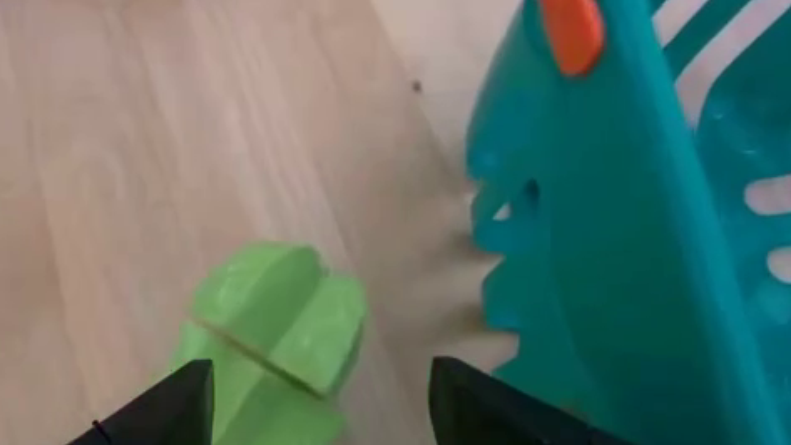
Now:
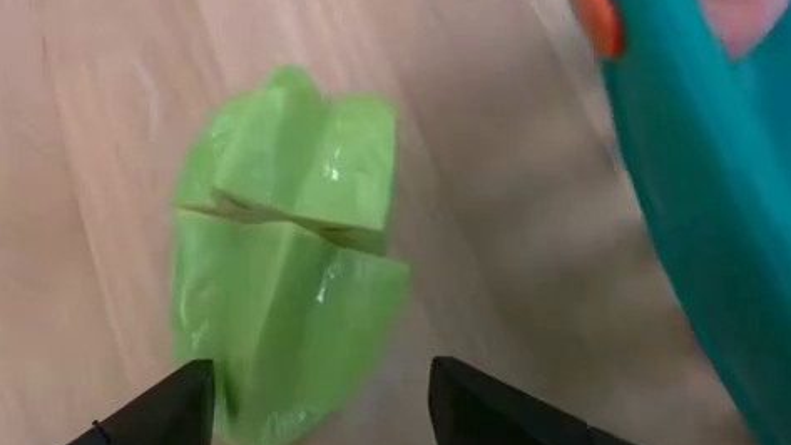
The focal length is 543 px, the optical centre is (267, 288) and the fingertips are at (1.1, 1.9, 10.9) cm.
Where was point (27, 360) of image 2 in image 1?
[7, 393]
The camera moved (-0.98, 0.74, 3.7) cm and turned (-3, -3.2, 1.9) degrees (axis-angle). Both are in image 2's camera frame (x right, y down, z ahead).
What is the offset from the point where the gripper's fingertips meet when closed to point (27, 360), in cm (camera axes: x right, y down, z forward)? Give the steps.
In image 1: (7, 393)
Lens distortion: small
With the camera's turn undone = (7, 393) rotated by (3, 3.2, -1.9) degrees = (48, 369)
Disparity in x = 48 - 27 = 21 px
Pixels from centre = 48 - 267 = -219 px
Depth = (focal length × move right - pixels from centre × move ahead) / disparity = (543 × (-0.98) - (-219) × 3.7) / 21 = (-532.14 - (-810.3)) / 21 = 278.16 / 21 = 13.2 cm
Right of the camera = (x - centre x) × depth / focal length = (27 - 267) × 13.2 / 543 = -5.8 cm
Down from the camera = (y - centre y) × depth / focal length = (360 - 288) × 13.2 / 543 = 1.8 cm
From the fingertips = (right, down, depth) - fingertips = (-5.8, 1.8, 13.2) - (1.1, 1.9, 10.9) = (-6.9, -0.1, 2.3) cm
Would closing now pinch that exact spot? no
